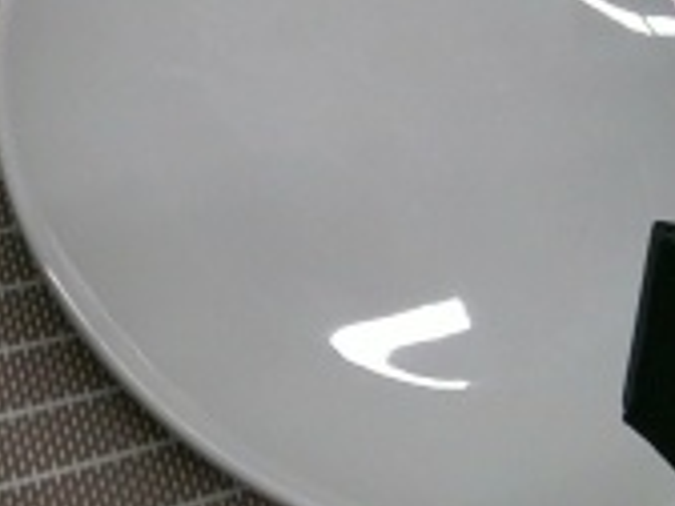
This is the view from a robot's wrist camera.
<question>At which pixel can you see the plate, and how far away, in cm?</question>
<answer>(351, 98), 22.4 cm</answer>
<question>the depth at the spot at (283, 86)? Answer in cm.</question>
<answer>21.7 cm</answer>
